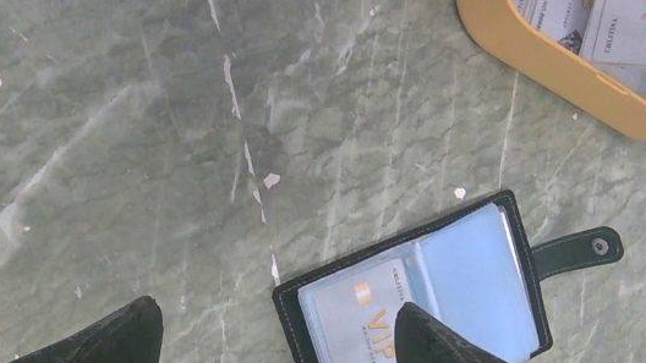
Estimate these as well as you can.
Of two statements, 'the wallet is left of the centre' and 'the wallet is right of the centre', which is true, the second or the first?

The second

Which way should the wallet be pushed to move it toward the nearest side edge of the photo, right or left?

Right

